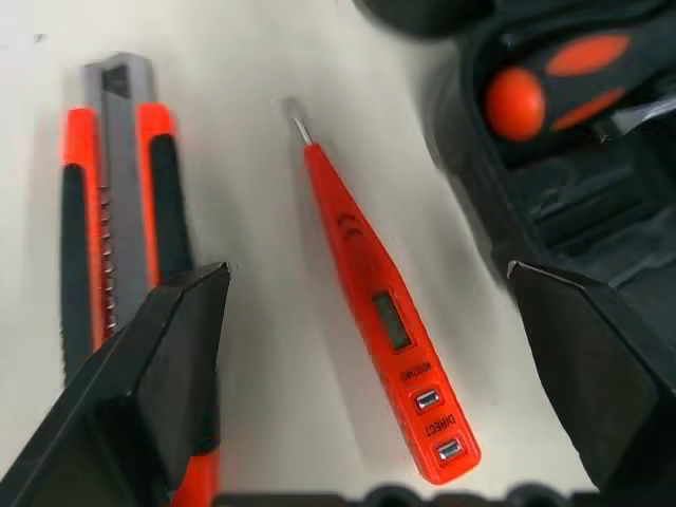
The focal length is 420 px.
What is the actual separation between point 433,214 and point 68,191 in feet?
0.342

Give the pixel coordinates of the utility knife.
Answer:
(117, 211)

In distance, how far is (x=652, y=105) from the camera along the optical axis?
143mm

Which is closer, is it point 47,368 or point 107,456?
point 107,456

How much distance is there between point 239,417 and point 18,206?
8.4 cm

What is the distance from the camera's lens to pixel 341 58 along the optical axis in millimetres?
141

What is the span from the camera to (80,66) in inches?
4.98

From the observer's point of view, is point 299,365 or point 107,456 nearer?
point 107,456

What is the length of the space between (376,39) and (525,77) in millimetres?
52

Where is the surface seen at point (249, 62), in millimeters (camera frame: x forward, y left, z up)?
(137, 29, 63)

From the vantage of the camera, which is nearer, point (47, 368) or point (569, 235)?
point (47, 368)

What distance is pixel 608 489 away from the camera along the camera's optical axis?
68 mm

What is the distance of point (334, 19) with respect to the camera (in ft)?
0.477

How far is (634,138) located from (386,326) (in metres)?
0.108

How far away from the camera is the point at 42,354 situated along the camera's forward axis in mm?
105

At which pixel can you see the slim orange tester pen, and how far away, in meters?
[375, 318], 0.117 meters

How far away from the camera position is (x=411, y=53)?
5.70 inches

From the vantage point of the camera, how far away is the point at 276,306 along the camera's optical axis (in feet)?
0.382

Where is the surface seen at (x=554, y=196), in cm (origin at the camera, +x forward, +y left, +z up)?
(12.6, -6.6, 1.8)
